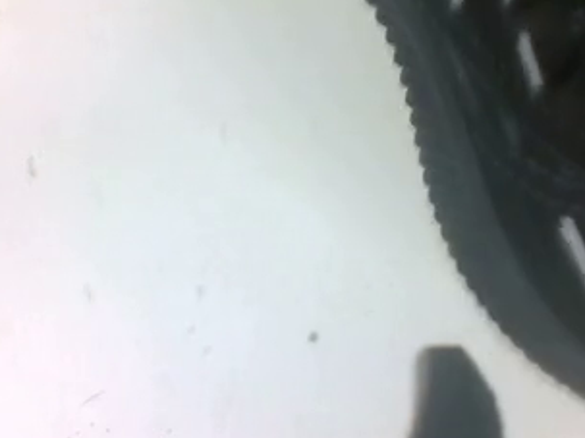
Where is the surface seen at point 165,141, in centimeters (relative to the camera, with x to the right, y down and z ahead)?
(-5.2, -3.1, 47.1)

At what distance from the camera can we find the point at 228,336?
434 millimetres

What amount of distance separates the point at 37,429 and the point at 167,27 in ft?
0.589

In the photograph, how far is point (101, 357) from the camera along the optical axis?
0.431 m

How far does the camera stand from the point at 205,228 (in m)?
0.454

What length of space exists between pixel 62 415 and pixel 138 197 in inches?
3.59

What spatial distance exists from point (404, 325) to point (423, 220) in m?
0.044

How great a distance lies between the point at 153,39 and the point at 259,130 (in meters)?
0.065

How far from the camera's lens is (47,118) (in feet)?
1.567

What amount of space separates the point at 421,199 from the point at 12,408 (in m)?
0.174

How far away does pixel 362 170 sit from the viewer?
0.463 meters

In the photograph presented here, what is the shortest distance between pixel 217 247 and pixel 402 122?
0.304ft

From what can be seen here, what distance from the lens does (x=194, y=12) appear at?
1.641ft

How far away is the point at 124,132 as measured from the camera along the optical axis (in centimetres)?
47.4

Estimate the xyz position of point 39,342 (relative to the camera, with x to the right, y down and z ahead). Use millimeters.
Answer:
(-95, 46, 435)

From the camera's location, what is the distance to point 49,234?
0.455 metres

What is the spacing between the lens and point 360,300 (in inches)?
17.26

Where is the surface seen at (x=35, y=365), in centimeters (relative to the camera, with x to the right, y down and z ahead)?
(-9.5, 5.4, 43.1)
